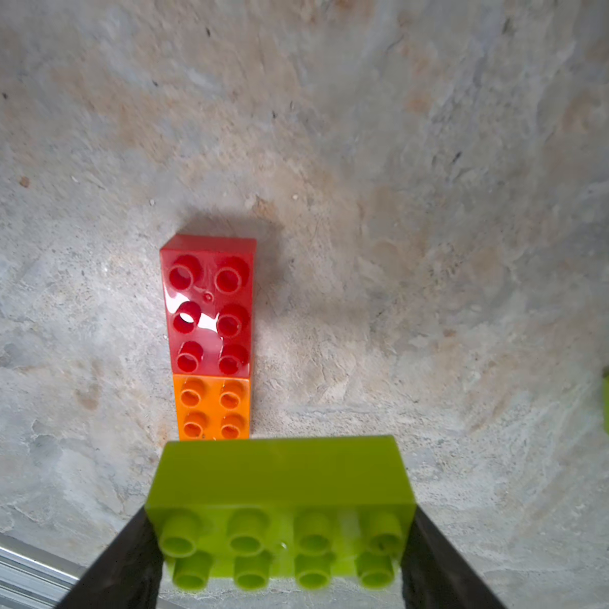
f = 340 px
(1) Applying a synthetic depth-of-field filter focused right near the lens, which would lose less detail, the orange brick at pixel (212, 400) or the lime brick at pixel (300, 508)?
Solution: The lime brick
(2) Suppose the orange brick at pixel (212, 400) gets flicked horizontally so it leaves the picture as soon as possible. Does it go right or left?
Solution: Left
